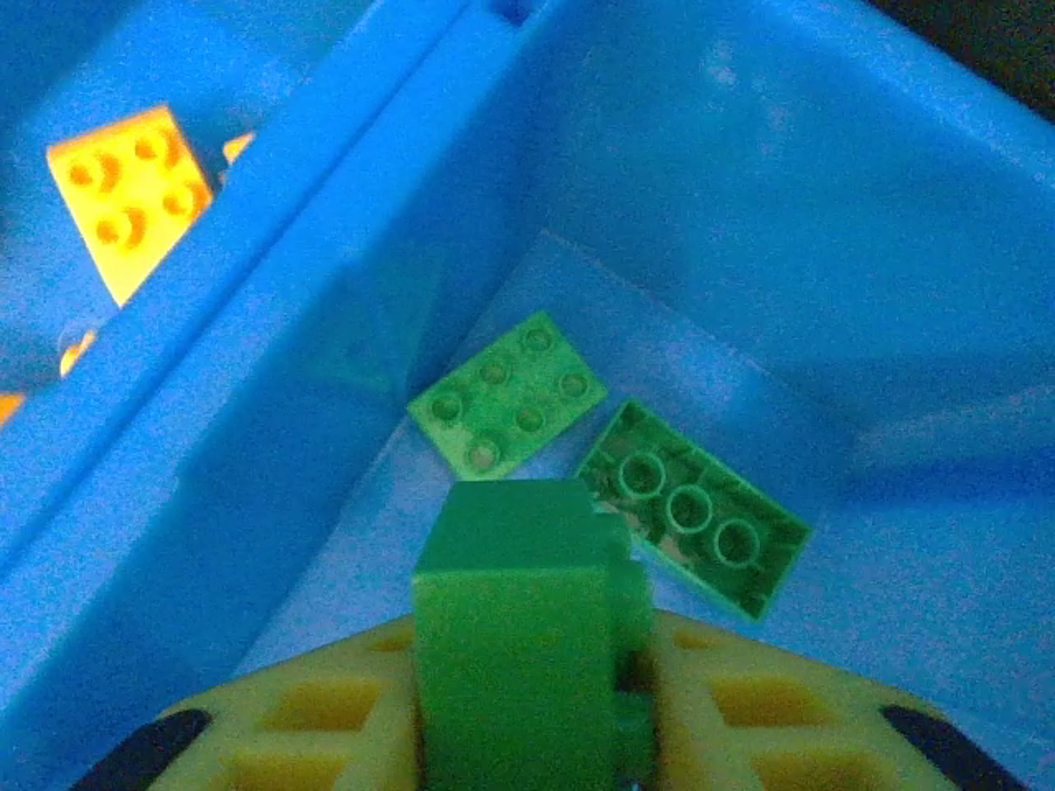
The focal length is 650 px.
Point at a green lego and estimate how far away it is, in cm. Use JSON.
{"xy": [533, 602], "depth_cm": 6.5}
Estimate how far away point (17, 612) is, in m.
0.075
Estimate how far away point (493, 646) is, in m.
0.066
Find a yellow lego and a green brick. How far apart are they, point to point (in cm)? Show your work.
Yellow lego: at (129, 180), depth ≈ 16.1 cm
Green brick: at (497, 411), depth ≈ 17.8 cm
Difference in the image plane ≈ 10.9 cm
Depth difference = 17.8 - 16.1 = 1.7 cm
Straight-line distance = √(difference in the image plane² + depth difference²) = √(10.9² + 1.7²) = 11.0 cm
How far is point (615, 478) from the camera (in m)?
0.176
